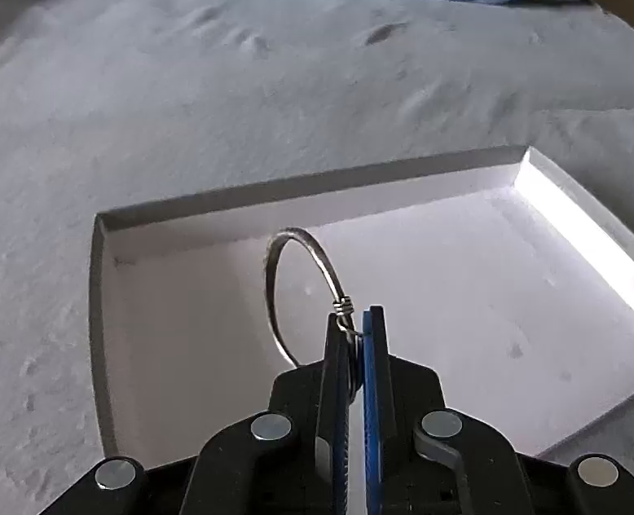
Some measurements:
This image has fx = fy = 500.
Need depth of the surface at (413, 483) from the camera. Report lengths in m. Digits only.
0.073
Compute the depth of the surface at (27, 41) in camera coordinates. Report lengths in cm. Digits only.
50.9
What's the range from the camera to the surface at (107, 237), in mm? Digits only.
256
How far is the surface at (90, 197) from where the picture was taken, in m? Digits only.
0.314
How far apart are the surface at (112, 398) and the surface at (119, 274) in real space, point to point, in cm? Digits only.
9.4
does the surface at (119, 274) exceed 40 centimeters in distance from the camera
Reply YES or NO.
NO.
